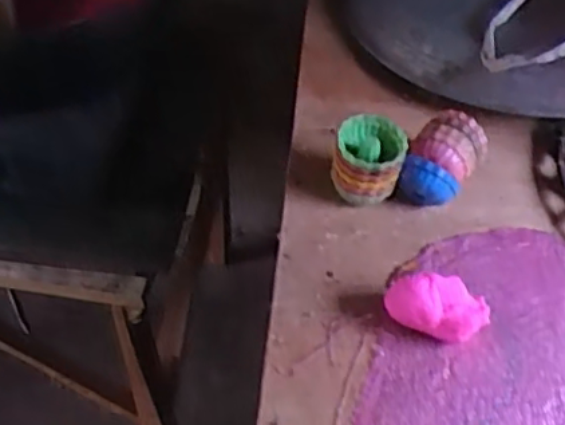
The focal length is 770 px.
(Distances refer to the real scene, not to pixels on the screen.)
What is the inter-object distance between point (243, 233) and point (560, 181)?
1.137 metres

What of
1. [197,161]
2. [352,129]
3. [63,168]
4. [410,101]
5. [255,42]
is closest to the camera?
[352,129]

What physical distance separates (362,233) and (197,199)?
108.5 centimetres

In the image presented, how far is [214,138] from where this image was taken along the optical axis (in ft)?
5.243

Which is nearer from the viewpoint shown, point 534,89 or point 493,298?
point 493,298

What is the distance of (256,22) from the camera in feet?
4.218

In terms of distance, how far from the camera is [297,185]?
2.426 ft

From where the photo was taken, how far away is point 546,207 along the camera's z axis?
754mm

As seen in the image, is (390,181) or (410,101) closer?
(390,181)

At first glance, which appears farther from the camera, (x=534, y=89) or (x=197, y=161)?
(x=197, y=161)

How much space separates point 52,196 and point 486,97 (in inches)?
23.31

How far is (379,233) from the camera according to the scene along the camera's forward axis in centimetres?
71.5

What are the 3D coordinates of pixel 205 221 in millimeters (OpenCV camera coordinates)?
(-181, 22, 1806)

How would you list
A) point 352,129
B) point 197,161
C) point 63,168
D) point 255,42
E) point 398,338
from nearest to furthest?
1. point 398,338
2. point 352,129
3. point 63,168
4. point 255,42
5. point 197,161

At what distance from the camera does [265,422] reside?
1.931 ft

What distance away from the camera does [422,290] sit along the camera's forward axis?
61.0 cm

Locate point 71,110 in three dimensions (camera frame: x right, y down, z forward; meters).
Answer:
(-0.268, -0.129, 0.986)

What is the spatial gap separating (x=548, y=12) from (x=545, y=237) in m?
0.238

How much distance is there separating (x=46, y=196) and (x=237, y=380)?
749mm

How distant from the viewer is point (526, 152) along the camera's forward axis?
795mm

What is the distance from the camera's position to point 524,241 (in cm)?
71.4

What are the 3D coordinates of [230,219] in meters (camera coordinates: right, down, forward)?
(-0.121, 0.016, 1.808)

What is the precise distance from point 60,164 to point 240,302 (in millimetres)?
768
